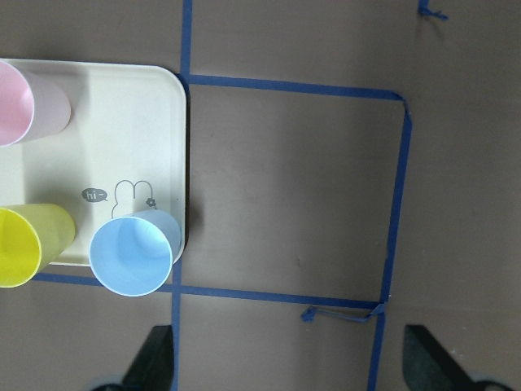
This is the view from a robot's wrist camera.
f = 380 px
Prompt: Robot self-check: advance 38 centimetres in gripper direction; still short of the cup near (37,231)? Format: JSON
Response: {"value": false}

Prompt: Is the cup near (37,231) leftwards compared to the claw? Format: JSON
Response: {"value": true}

